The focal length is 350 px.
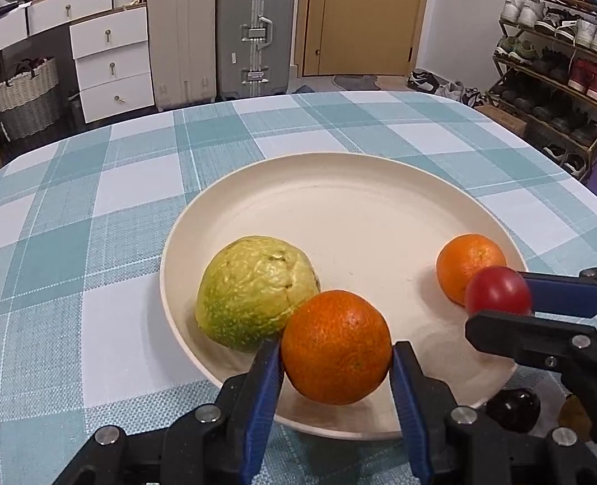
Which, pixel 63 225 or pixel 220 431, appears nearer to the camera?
pixel 220 431

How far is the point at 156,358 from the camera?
0.149m

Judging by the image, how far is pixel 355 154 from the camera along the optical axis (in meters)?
0.241

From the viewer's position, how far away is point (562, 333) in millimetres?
92

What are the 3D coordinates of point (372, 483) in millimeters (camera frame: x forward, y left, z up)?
(109, -27, -94)

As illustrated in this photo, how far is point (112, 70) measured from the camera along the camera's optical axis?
1.188 meters

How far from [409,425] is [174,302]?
0.360 ft

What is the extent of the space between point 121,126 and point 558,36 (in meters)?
1.594

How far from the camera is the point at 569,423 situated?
0.341 feet

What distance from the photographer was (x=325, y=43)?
1.917 metres

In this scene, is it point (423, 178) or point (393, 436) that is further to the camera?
point (423, 178)

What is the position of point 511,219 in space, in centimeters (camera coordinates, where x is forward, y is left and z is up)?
(24.1, -17.1, 2.0)

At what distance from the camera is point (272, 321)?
126 mm

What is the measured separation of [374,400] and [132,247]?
0.170 metres

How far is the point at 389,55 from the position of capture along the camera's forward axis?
6.897 ft

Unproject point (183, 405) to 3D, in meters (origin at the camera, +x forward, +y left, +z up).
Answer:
(0.133, 0.052, -0.070)

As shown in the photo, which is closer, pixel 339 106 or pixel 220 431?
pixel 220 431

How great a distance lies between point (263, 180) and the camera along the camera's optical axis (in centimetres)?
22.9

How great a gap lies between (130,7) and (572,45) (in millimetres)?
1819

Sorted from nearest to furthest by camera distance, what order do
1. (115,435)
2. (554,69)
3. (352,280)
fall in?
(115,435), (352,280), (554,69)

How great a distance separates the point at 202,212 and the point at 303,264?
8.8 cm

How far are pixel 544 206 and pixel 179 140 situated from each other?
35.7 cm

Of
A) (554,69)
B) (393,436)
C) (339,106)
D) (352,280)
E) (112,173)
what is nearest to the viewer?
(393,436)
